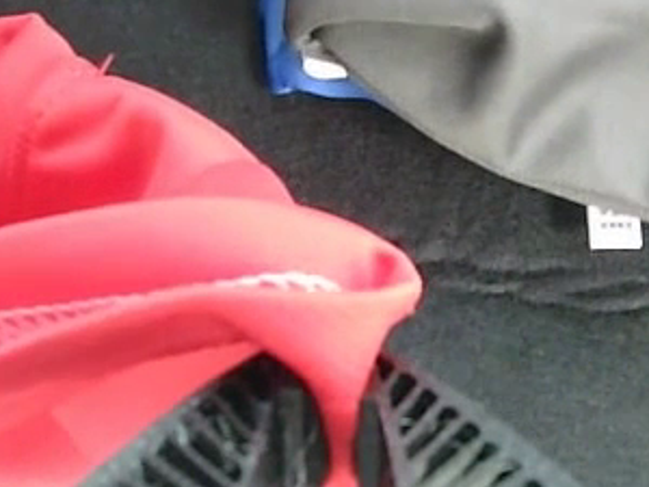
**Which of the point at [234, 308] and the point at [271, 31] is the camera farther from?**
the point at [271, 31]

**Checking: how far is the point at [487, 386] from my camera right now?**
~25.9 cm

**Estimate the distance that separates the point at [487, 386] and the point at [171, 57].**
~12.2 cm

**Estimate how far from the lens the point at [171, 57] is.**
~26.6 cm

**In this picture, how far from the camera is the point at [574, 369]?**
~26.4 cm

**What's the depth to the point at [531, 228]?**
~27.2 cm

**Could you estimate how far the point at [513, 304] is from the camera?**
~26.6 cm

